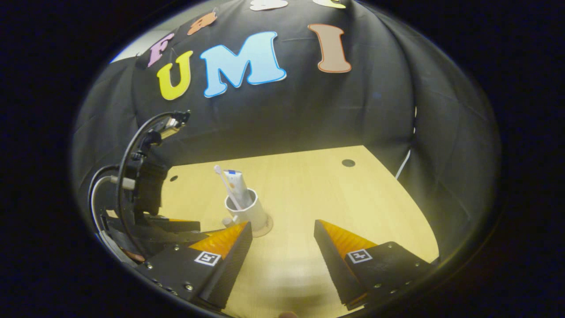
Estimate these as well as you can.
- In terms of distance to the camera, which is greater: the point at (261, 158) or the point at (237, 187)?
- The point at (261, 158).
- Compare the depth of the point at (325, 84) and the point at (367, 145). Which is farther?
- The point at (367, 145).
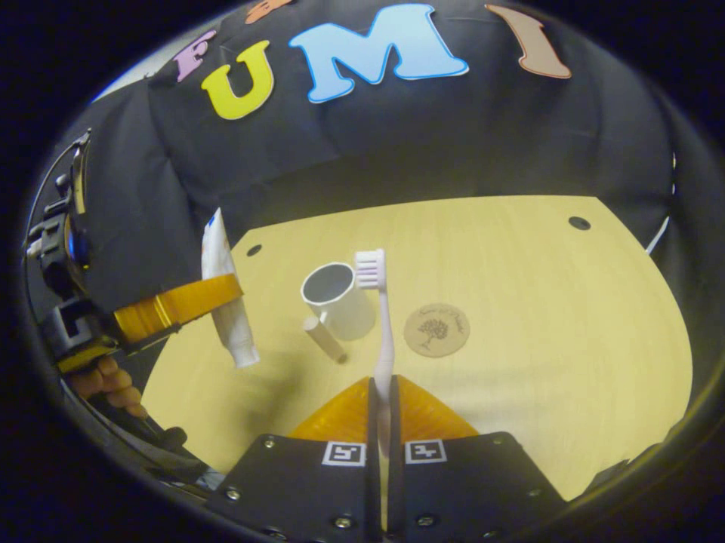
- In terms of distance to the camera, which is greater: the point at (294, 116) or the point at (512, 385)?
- The point at (294, 116).
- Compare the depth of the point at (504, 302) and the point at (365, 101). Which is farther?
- The point at (365, 101).
